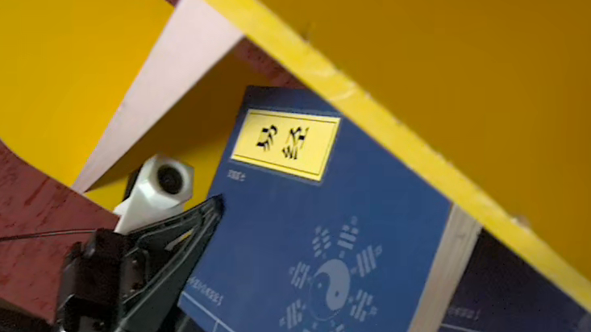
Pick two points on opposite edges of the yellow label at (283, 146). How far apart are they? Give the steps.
Actual size: about 3.0 cm
Edges: (277, 171), (292, 113)
Apparent size = sqrt((292 - 277)^2 + (171 - 113)^2) = 60 px
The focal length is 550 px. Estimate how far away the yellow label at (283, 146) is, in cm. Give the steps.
Depth = focal length * actual size / apparent size = 550 * 3.0 / 60 = 27.5 cm
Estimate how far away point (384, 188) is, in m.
0.211
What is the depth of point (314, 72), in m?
0.096
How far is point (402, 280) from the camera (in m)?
0.191
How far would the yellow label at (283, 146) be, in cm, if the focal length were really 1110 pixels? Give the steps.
Depth = focal length * actual size / apparent size = 1110 * 3.0 / 60 = 55.5 cm
